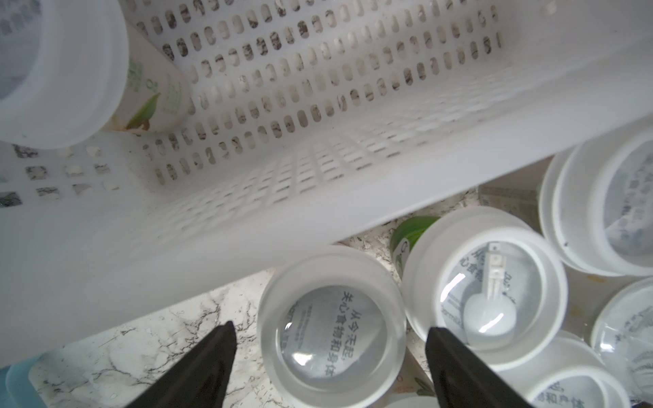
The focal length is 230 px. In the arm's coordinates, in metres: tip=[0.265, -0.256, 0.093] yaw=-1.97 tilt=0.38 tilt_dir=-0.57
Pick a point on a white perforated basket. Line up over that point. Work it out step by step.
White perforated basket: at (364, 106)
Spot straight below the gripper: (329, 334)
Offset right in the picture ≈ 0.028 m
Offset up in the picture ≈ 0.108 m
Picture right, in the arm's axes = (cos(yaw), sin(yaw)) = (cos(-1.97), sin(-1.97)) = (-0.389, -0.921)
Picture up, in the arm's axes = (-sin(yaw), cos(yaw)) = (0.921, -0.389)
Move = offset right * picture right + offset up * picture up = 0.028 * (-0.389, -0.921) + 0.108 * (0.921, -0.389) = (0.089, -0.068) m
New position = tip + move = (0.265, -0.256) + (0.089, -0.068) = (0.354, -0.324) m
Length of the move = sqrt(0.089^2 + (-0.068)^2) = 0.112 m
Lined up before moving (within 0.02 m)? 0.112 >= 0.02, so no
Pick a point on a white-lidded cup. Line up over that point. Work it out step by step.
White-lidded cup: at (357, 308)
Spot straight below the gripper: (329, 334)
Offset right in the picture ≈ 0.012 m
Offset up in the picture ≈ 0.010 m
Picture right, in the arm's axes = (cos(yaw), sin(yaw)) = (cos(-1.97), sin(-1.97)) = (-0.389, -0.921)
Picture up, in the arm's axes = (-sin(yaw), cos(yaw)) = (0.921, -0.389)
Move = offset right * picture right + offset up * picture up = 0.012 * (-0.389, -0.921) + 0.010 * (0.921, -0.389) = (0.005, -0.015) m
New position = tip + move = (0.265, -0.256) + (0.005, -0.015) = (0.270, -0.271) m
Length of the move = sqrt(0.005^2 + (-0.015)^2) = 0.016 m
Lined up before moving (within 0.02 m)? 0.016 < 0.02, so yes
